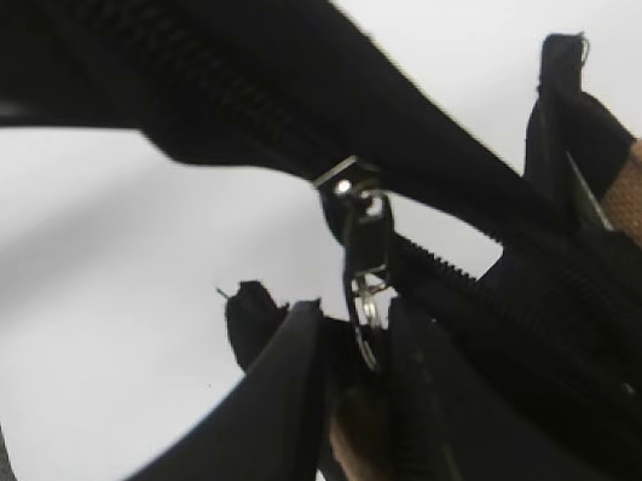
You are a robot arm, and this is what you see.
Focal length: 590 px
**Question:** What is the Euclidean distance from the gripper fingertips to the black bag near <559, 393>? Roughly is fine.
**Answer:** approx 0.04 m

